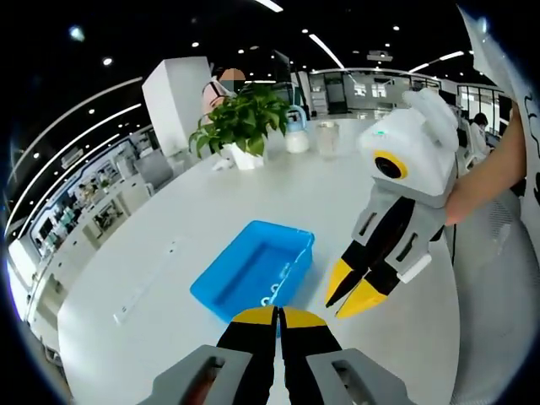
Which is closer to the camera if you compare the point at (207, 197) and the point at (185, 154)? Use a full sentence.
Looking at the point at (207, 197) and the point at (185, 154), the camera sits closer to the point at (207, 197).
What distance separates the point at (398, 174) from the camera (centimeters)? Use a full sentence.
The distance between the lens and the point at (398, 174) is 10.7 centimetres.
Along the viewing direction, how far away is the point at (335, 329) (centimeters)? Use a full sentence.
The range from the camera to the point at (335, 329) is 19.1 centimetres.
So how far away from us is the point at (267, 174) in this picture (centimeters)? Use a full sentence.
From the lens, the point at (267, 174) is about 61.7 centimetres away.
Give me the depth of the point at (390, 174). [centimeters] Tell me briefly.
The point at (390, 174) is at a depth of 11.6 centimetres.
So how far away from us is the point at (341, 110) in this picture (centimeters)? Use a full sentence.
From the lens, the point at (341, 110) is about 464.1 centimetres away.
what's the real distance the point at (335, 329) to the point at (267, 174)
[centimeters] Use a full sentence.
Measured in 3D, the distance from the point at (335, 329) to the point at (267, 174) is 53.4 centimetres.
